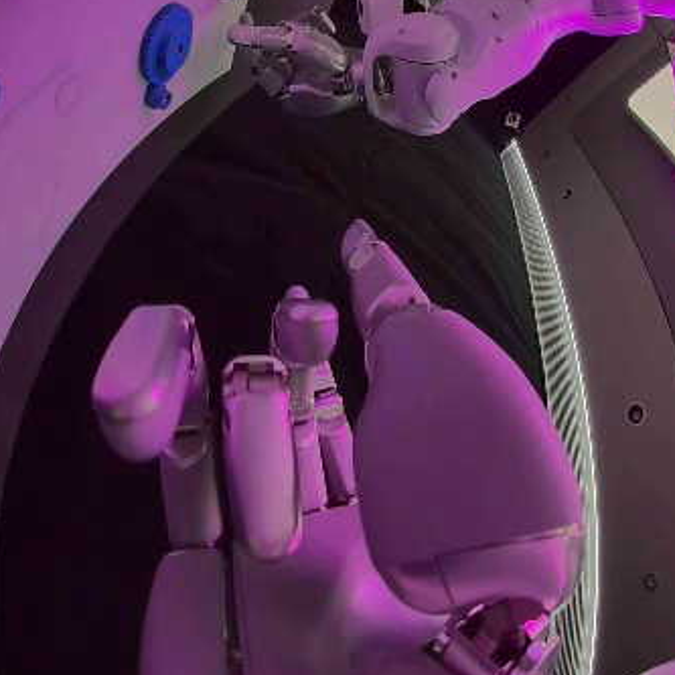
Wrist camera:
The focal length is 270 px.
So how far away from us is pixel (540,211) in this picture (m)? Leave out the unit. 1.73
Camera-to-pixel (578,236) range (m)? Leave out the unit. 1.33
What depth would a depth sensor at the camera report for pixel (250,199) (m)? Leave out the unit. 0.80
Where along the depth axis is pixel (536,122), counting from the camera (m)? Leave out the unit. 2.05
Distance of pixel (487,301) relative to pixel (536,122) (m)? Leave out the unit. 2.29
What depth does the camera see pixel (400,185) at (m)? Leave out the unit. 1.18
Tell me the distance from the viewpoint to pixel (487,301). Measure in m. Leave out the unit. 1.24
